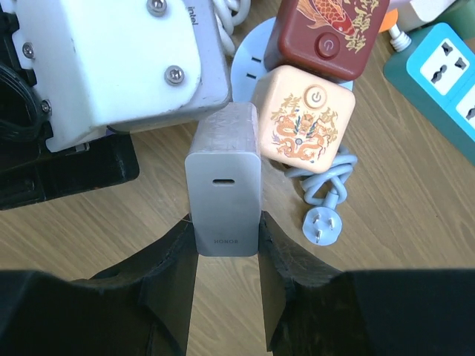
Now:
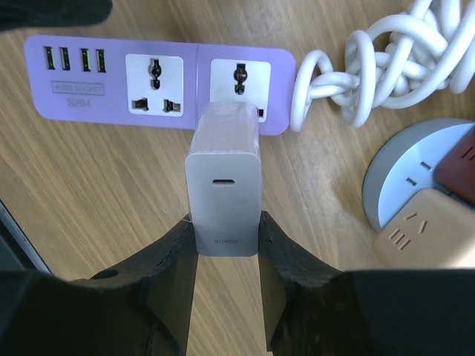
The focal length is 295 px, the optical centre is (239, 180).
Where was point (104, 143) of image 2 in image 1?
hidden
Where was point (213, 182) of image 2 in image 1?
moved
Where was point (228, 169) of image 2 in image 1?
moved
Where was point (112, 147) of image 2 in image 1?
hidden
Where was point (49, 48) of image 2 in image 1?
out of view
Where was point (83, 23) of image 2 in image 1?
moved
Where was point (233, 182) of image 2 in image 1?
moved
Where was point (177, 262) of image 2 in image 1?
on the gripper
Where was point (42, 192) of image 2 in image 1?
out of view
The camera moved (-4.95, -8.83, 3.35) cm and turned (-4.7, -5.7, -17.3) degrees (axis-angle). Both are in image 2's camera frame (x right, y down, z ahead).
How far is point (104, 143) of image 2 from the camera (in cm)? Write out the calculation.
Same point in image 1: hidden, so can't triangulate
Estimated depth: about 21.7 cm
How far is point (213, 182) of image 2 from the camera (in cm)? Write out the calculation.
Same point in image 1: it moved, so can't triangulate
Estimated depth: about 11.2 cm
